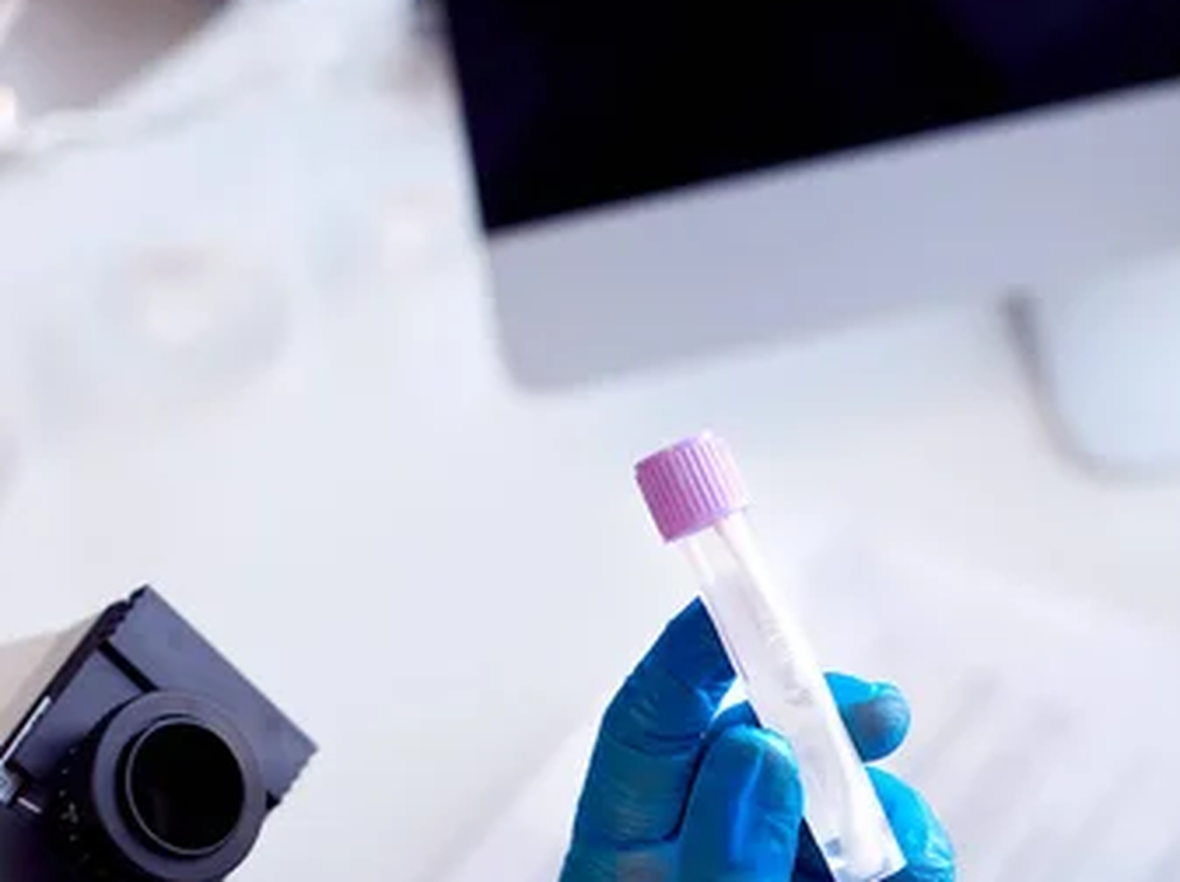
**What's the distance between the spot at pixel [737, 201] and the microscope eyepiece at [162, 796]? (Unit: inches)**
~13.4 inches

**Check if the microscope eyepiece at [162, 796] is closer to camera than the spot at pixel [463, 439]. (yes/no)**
yes

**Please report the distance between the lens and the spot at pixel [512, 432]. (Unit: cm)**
That's 101.9 centimetres.

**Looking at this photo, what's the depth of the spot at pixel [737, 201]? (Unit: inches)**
I'd say 34.1 inches.

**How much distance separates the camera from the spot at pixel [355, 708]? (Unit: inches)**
37.3 inches from the camera.

